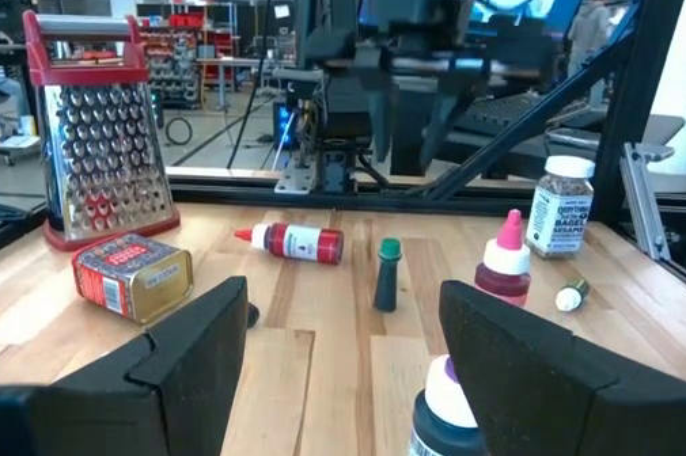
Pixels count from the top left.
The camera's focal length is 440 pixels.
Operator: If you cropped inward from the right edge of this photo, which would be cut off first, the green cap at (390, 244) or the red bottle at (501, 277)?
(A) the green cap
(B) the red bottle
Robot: B
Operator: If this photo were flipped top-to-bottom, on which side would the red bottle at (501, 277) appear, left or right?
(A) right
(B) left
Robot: A
